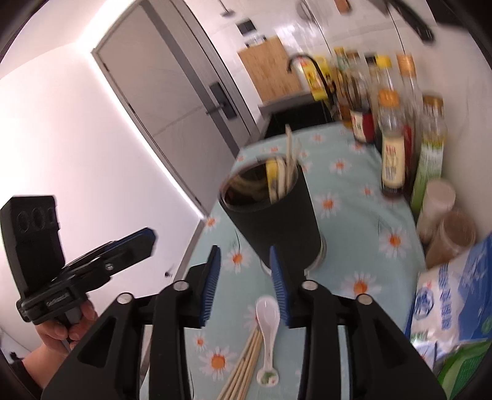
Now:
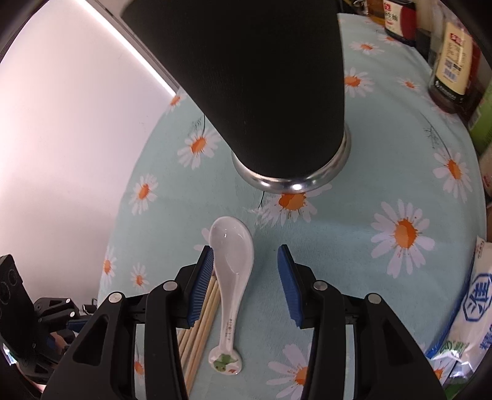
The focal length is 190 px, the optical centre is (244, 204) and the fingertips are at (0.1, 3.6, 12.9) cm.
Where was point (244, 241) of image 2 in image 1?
[274, 306]
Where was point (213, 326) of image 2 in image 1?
[258, 358]
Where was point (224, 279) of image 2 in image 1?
[264, 329]
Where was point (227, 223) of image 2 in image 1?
[266, 299]
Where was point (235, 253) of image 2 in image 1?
[269, 314]
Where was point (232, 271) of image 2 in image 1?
[268, 324]
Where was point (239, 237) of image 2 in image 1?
[271, 305]
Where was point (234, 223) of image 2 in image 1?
[269, 298]
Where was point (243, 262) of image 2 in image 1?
[275, 318]
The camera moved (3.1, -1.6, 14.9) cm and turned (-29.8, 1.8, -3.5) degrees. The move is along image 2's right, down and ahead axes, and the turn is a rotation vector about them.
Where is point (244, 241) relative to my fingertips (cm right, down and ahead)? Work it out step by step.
Match in image 1: (274, 306)
Lens distortion: too large to triangulate
Depth ≈ 13.4 cm
Right of the camera = (x - centre x) · depth / focal length = (244 - 244) · 13.4 / 190 = 0.0 cm
Down from the camera = (y - centre y) · depth / focal length = (241 - 204) · 13.4 / 190 = 2.6 cm
Offset = (right, down, depth) - fingertips = (0.0, 2.6, 13.4) - (0.1, 3.6, 12.9) = (-0.1, -1.0, 0.5) cm
Would the fingertips close on that exact spot? maybe
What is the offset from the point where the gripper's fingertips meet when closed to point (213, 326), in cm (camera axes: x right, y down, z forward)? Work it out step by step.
Match in image 1: (258, 358)
Lens distortion: too large to triangulate
Depth ≈ 13.9 cm
Right of the camera ≈ -2.7 cm
Down from the camera ≈ 10.7 cm
Offset = (right, down, depth) - fingertips = (-2.7, 10.7, 13.9) - (0.1, 3.6, 12.9) = (-2.8, 7.1, 1.0) cm
Would the fingertips close on that exact spot? no
